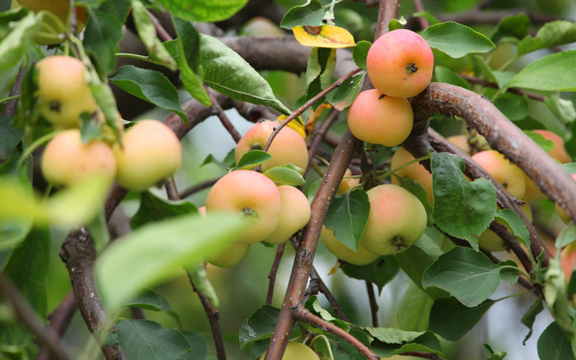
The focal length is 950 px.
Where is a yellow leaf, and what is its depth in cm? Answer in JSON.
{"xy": [323, 37], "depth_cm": 79.7}
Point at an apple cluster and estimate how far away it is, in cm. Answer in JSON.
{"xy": [104, 151], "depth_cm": 54.1}
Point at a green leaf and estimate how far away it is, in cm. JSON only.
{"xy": [162, 253], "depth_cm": 42.7}
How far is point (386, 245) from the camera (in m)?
0.775
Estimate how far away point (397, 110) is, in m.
0.728
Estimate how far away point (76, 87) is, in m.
0.557
